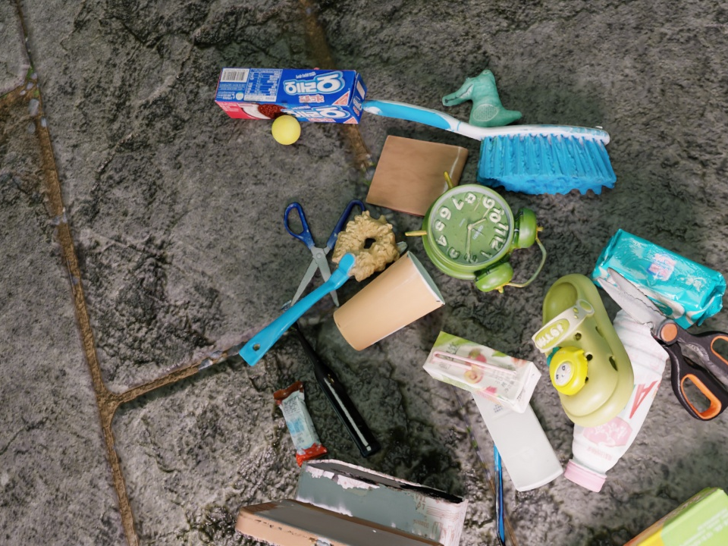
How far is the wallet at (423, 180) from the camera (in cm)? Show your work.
Edge pixels: (378, 160), (459, 181)
Real size parallel to the image plane ≈ 10.9 cm
Apparent size = √((459 − 378)² + (181 − 160)²) = 84 px
Focal length ≈ 700 px
Distance from the camera = focal length × real size ÷ apparent size = 700 × 10.9 ÷ 84 = 90.8 cm
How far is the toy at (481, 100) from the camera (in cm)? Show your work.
Edge pixels: (468, 77), (503, 126)
Real size parallel to the image plane ≈ 7.8 cm
Apparent size = √((503 − 468)² + (126 − 77)²) = 60 px
Distance from the camera = focal length × real size ÷ apparent size = 700 × 7.8 ÷ 60 = 91.0 cm
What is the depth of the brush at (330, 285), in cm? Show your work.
Edge pixels: (238, 353), (394, 236)
Real size parallel to the image plane ≈ 23.9 cm
Apparent size = √((394 − 238)² + (353 − 236)²) = 195 px
Distance from the camera = focal length × real size ÷ apparent size = 700 × 23.9 ÷ 195 = 85.8 cm
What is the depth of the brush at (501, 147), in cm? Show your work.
Edge pixels: (362, 107), (610, 139)
Real size parallel to the image plane ≈ 31.0 cm
Apparent size = √((610 − 362)² + (139 − 107)²) = 250 px
Distance from the camera = focal length × real size ÷ apparent size = 700 × 31.0 ÷ 250 = 86.8 cm
